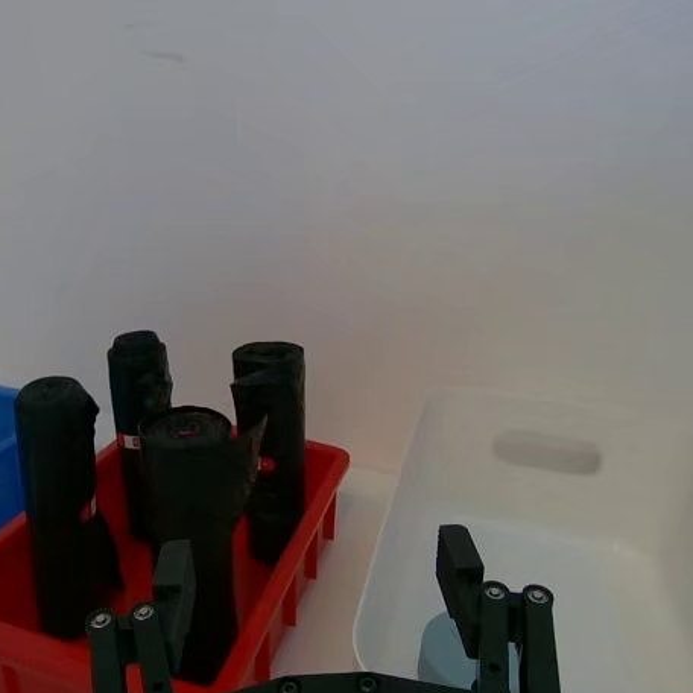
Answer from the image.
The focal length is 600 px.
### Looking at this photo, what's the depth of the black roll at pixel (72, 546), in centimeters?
Approx. 34.2 centimeters.

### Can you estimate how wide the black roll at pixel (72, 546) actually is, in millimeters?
Approx. 36 millimeters.

